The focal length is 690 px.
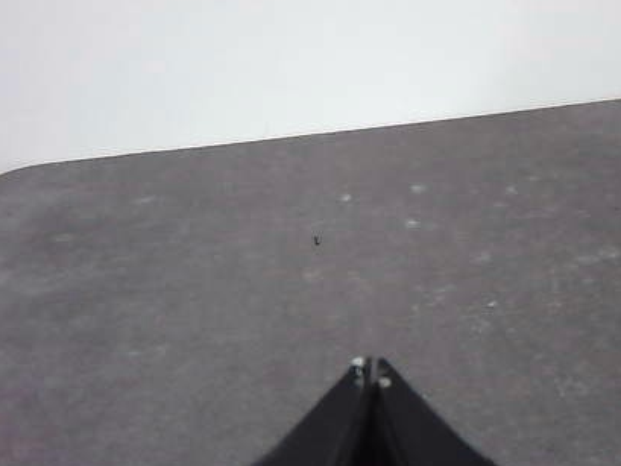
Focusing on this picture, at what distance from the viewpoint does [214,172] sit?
0.712 metres

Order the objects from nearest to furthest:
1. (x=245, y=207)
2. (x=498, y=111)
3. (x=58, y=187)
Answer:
1. (x=245, y=207)
2. (x=58, y=187)
3. (x=498, y=111)

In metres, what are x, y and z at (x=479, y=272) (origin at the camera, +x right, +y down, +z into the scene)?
(0.116, 0.027, 0.465)

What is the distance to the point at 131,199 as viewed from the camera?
667mm

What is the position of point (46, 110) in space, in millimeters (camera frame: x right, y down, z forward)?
(-281, -131, 771)

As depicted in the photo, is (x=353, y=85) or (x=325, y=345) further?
(x=353, y=85)

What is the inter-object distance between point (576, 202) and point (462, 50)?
26.9 centimetres

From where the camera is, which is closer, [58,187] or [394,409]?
[394,409]

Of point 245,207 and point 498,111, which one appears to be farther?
point 498,111

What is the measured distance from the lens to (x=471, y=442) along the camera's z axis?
1.053 ft

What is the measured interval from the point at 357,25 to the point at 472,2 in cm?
12.4

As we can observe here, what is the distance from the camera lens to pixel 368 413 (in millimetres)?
111

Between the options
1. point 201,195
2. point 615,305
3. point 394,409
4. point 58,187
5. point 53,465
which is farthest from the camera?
point 58,187

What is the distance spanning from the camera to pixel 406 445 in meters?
0.094

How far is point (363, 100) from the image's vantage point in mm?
768

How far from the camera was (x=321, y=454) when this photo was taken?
3.65 inches

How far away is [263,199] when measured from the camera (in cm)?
63.2

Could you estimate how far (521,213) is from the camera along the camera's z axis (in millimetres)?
541

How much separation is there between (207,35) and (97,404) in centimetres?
46.2

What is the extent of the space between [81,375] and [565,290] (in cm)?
30.0

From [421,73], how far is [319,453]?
70.4cm

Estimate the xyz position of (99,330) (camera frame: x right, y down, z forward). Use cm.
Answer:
(-13.6, 6.3, 46.0)

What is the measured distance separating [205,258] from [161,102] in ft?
0.969
